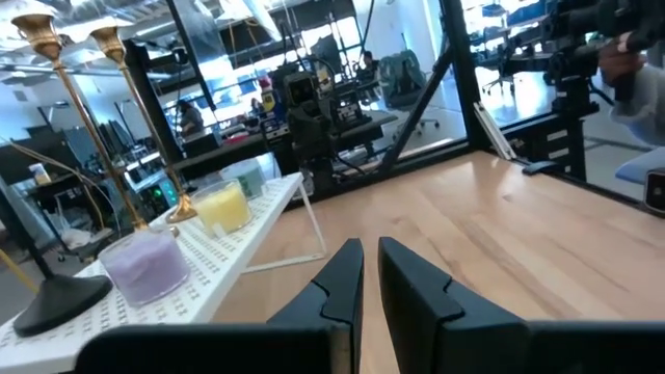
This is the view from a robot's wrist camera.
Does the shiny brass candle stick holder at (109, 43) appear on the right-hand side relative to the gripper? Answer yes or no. No.
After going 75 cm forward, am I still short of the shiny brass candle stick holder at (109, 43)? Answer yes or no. No.
